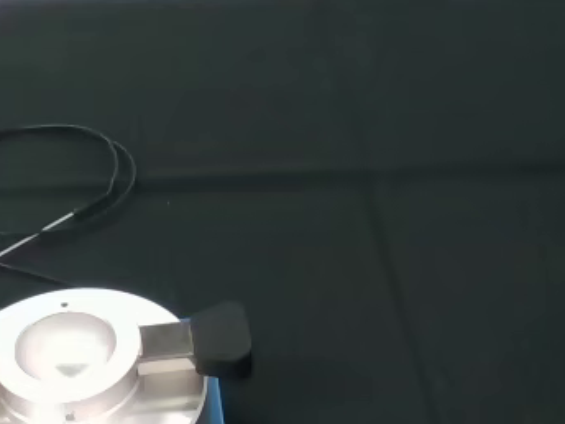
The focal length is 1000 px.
Q: Determine whether the point at (270,64) is located at a distance greater than 2000 mm from the camera. True or false?
A: False
Q: Estimate the distance between the camera and the point at (255,175). Give it in mm. Tell me briefly.
A: That's 811 mm.
Q: Tell me how far it is between the point at (127,372) and the point at (94,345). Give it in mm. Tell me briefly.
A: That's roughly 32 mm.
Q: Depth to the point at (127,372), please. Give it in mm. Tell me briefly.
A: 490 mm.
Q: Which is farther away in this picture, the point at (94,345) or the point at (299,423)? Tell me briefly.
A: The point at (299,423) is further away.
Q: Where along the depth axis is the point at (273,211), counting from the camera in mm? Tell me briefly.
A: Its depth is about 776 mm.
